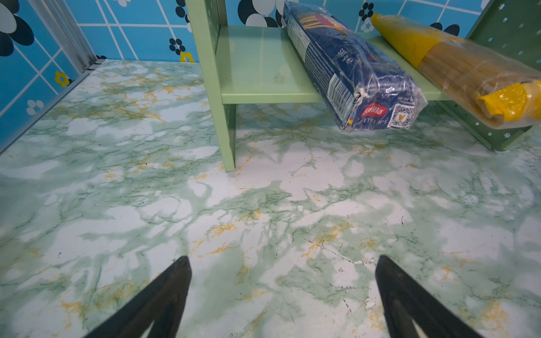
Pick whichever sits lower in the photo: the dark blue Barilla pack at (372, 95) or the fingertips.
The fingertips are lower in the photo.

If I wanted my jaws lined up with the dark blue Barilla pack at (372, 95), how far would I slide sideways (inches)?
The lateral shift required before the jaws line up with the dark blue Barilla pack at (372, 95) is 2.7 inches to the right.

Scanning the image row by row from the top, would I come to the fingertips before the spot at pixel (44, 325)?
Yes.

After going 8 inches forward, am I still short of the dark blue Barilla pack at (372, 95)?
no

